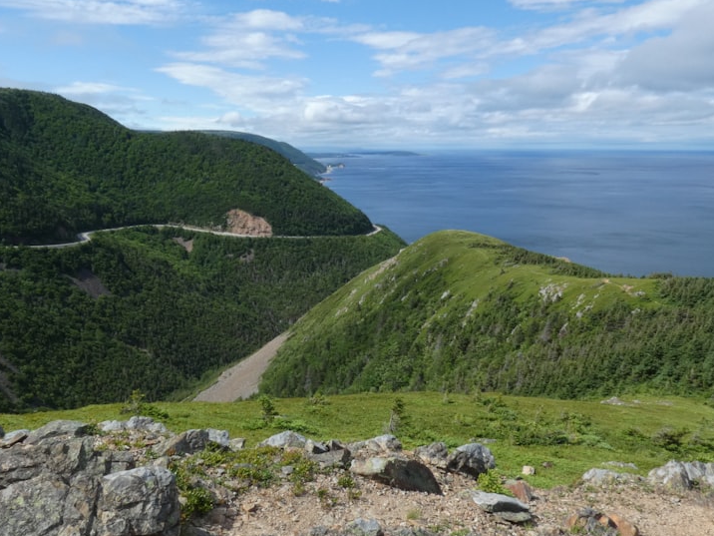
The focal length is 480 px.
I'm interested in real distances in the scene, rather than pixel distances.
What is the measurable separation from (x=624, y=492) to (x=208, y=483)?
16.9 metres

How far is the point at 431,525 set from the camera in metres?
15.1

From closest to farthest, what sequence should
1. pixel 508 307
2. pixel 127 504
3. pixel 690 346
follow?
pixel 127 504, pixel 690 346, pixel 508 307

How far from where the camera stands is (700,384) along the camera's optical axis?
45.0 metres

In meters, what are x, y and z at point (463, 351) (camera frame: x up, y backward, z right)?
(-12.97, -73.89, 15.95)

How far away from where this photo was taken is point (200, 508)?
1356 cm

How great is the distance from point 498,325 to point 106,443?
206 ft

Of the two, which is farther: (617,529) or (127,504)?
(617,529)

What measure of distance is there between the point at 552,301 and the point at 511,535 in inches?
2317

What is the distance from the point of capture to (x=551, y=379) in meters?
52.2

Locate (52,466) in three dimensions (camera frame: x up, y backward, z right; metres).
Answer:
(-5.34, -12.18, -8.15)

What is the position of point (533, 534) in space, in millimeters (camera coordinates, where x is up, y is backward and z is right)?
(-8503, -15464, 5546)

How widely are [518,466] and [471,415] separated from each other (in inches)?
429

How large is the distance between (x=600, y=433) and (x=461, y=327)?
48445mm

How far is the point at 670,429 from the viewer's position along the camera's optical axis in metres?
30.8

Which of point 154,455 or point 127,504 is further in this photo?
point 154,455

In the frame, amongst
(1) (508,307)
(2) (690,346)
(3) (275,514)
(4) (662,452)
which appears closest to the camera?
(3) (275,514)

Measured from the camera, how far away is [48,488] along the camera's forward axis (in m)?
10.3

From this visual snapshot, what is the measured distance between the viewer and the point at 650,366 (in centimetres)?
4869

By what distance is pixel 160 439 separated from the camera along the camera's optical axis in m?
19.5

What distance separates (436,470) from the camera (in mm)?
19770

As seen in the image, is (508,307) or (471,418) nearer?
(471,418)

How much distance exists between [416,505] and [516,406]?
2391 cm
